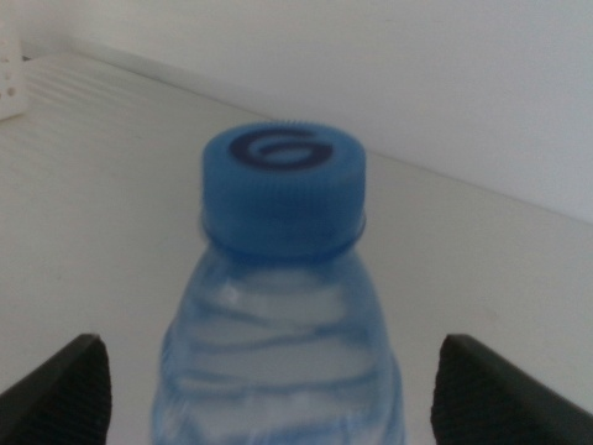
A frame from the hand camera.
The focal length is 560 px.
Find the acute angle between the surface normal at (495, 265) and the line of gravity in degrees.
0
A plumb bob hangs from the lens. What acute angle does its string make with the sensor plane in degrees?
32
